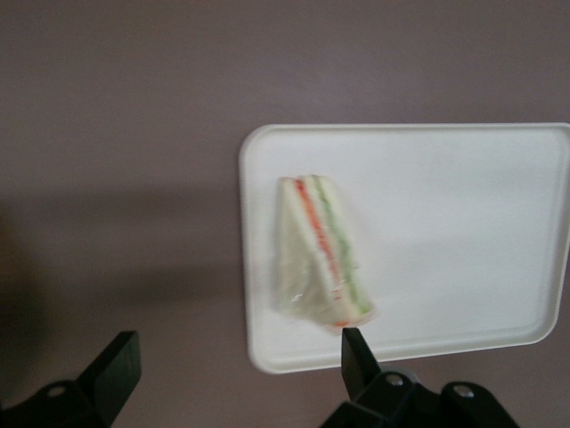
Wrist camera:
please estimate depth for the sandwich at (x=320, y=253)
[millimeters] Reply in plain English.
Looking through the camera, the sandwich at (x=320, y=253) is about 306 millimeters away.
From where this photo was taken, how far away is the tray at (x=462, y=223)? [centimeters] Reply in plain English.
The tray at (x=462, y=223) sits 38.7 centimeters from the camera.
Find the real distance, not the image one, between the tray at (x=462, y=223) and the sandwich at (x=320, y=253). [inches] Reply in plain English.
The segment joining the tray at (x=462, y=223) and the sandwich at (x=320, y=253) has a length of 7.4 inches.
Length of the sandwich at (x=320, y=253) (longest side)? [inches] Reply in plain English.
End to end, the sandwich at (x=320, y=253) spans about 5.7 inches.
